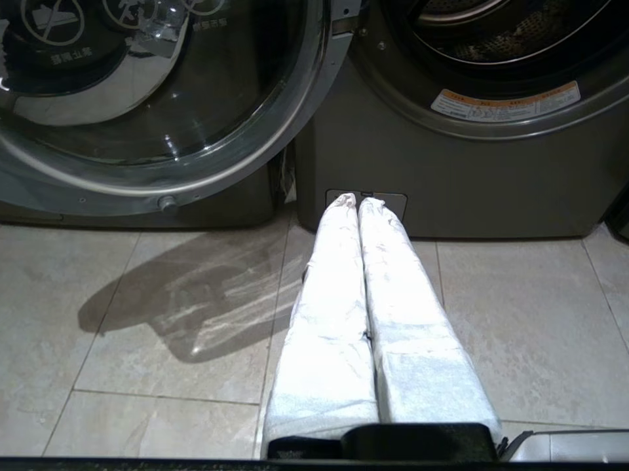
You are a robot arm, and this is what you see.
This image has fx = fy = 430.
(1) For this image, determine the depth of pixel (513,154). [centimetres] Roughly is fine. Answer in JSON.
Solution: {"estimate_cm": 76}
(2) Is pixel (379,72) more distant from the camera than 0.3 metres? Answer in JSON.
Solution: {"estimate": true}
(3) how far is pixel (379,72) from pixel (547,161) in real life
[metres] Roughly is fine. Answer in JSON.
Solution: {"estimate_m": 0.36}
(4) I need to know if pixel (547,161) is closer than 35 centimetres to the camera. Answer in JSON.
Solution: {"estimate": false}
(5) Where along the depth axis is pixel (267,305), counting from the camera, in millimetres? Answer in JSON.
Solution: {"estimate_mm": 862}
